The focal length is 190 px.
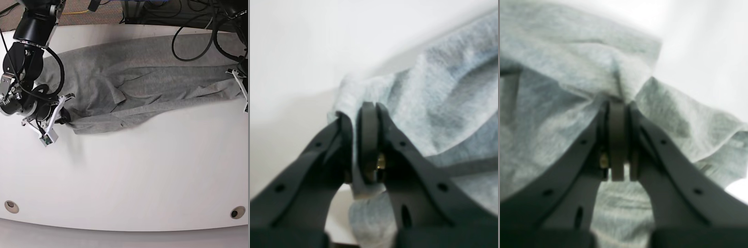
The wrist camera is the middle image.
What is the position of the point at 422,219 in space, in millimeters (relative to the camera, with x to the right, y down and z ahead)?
(17, 34, 66)

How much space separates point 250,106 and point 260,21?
0.402 ft

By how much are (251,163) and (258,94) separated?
11.7 cm

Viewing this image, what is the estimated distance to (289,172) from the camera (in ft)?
0.220

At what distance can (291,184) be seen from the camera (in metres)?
0.063

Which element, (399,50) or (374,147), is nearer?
(374,147)

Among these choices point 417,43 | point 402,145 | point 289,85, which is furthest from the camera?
point 289,85

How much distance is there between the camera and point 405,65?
0.616ft

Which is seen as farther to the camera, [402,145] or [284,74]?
[284,74]

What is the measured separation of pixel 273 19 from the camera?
0.763 ft

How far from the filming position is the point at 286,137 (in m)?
0.266

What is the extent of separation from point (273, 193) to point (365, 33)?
0.182 meters

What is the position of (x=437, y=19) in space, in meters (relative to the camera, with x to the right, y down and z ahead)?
(0.056, -0.093, 0.170)

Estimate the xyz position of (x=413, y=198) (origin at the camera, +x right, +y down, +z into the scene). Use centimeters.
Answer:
(1.5, 2.9, 7.3)

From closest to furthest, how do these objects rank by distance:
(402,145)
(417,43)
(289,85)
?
(402,145), (417,43), (289,85)

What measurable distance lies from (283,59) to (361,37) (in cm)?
11.5

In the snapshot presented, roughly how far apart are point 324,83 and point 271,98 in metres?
0.095

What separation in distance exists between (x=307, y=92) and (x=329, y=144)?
0.175 metres

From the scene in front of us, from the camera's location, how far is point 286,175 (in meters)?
0.066

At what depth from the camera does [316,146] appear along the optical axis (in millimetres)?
86

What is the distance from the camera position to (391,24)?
0.185 m

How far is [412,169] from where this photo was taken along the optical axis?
74 millimetres

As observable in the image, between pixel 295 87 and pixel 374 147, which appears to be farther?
pixel 295 87
